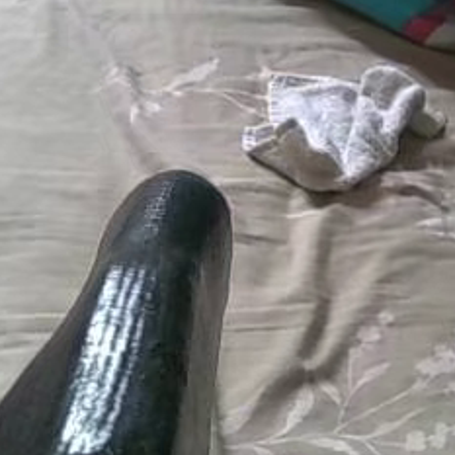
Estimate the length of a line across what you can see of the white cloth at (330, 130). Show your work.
Physical span ≈ 19.6 cm
Edge pixels: (242, 139), (446, 120)
Span in the image = √((446 - 242)² + (139 - 120)²) = 205 px
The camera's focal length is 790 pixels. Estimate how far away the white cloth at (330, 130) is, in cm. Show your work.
Distance = focal length · physical span / span in the image = 790 · 19.6 / 205 = 75.5 cm
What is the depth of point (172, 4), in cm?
85.8
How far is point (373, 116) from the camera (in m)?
0.718
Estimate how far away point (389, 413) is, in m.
0.505
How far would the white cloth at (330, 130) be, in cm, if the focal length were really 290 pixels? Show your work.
Distance = focal length · physical span / span in the image = 290 · 19.6 / 205 = 27.7 cm
